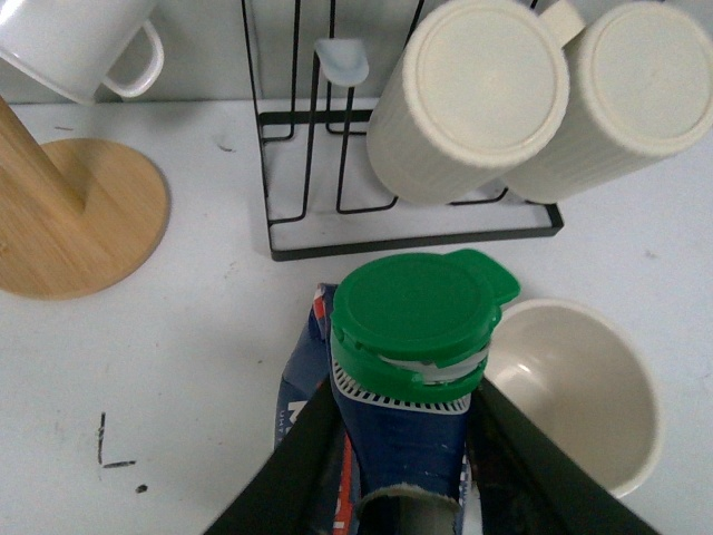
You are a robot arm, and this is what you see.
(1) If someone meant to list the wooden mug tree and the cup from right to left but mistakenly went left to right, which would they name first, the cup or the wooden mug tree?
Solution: the wooden mug tree
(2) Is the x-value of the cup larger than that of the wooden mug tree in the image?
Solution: yes
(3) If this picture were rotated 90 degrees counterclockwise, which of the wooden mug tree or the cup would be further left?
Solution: the cup
